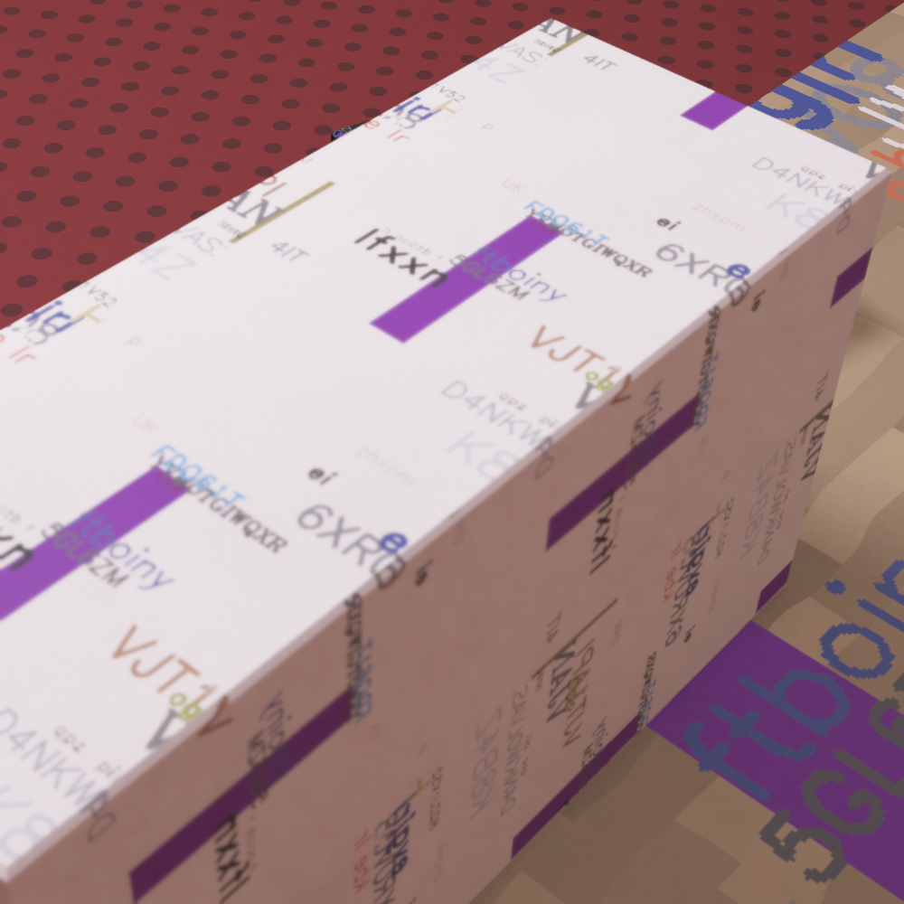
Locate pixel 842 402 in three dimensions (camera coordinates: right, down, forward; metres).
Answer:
(0.081, -0.010, 0.353)

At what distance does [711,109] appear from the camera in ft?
0.858

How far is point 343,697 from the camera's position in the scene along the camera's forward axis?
0.194 meters

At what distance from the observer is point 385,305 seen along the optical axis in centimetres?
22.3

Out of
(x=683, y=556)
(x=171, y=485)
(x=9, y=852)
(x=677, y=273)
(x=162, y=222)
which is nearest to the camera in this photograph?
(x=9, y=852)

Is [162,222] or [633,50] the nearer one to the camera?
[162,222]

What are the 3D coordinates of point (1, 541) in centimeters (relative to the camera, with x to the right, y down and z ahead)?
(-5.0, 1.0, 18.9)

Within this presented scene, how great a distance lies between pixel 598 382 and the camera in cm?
21.3

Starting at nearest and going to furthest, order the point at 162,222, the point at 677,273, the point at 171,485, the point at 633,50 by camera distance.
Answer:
the point at 171,485 → the point at 677,273 → the point at 162,222 → the point at 633,50

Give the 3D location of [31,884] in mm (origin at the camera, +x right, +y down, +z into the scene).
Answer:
(-40, 41, 162)

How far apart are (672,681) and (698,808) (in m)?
0.022

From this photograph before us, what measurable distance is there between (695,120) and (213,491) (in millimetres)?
106

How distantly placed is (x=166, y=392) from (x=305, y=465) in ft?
0.070

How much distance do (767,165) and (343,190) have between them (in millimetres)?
63

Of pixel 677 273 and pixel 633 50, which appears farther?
pixel 633 50

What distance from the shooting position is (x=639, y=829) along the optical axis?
274mm

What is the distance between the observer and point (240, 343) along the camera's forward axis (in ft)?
0.708

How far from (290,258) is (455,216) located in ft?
0.082

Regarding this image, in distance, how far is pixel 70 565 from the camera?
7.35 inches

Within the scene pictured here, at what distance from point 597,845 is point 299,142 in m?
0.211

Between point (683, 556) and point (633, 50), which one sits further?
point (633, 50)

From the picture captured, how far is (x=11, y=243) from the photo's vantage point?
383 mm

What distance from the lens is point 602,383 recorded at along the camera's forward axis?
0.213 m
